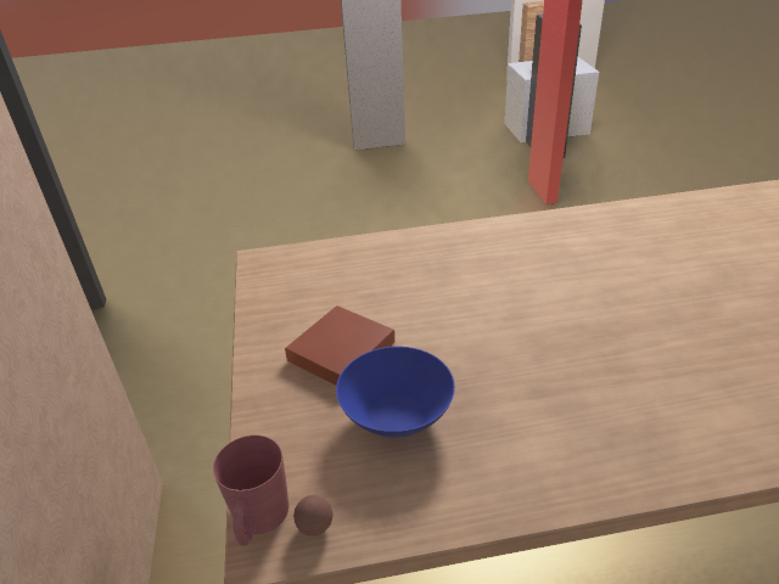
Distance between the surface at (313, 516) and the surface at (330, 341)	29.8 cm
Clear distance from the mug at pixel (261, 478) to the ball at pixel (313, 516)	1.4 cm
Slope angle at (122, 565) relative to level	90 degrees
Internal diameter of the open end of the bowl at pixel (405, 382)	14.5 cm
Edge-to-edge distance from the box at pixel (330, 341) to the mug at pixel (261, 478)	17.1 cm
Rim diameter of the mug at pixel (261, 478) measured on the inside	7.2 cm
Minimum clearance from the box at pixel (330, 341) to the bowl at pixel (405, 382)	2.7 cm
